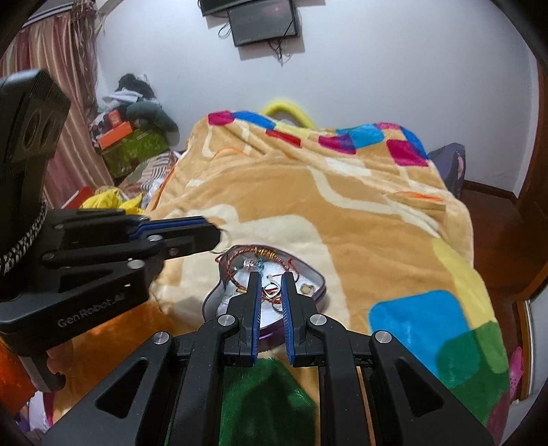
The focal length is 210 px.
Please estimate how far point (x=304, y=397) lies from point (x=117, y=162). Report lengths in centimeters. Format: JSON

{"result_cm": 181.9}

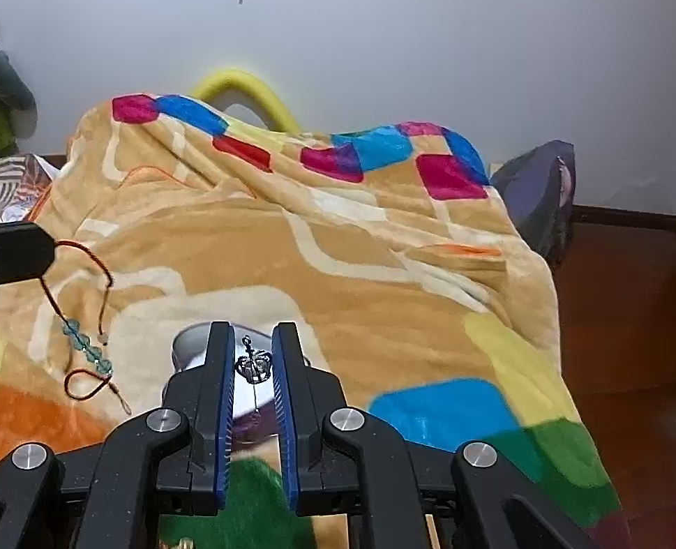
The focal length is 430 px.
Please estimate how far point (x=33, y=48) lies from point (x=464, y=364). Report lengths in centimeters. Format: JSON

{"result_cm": 180.0}

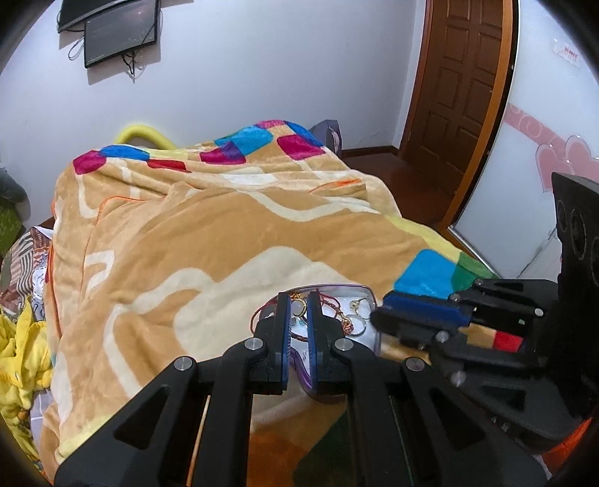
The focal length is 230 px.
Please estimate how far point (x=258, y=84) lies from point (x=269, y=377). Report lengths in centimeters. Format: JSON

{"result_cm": 137.9}

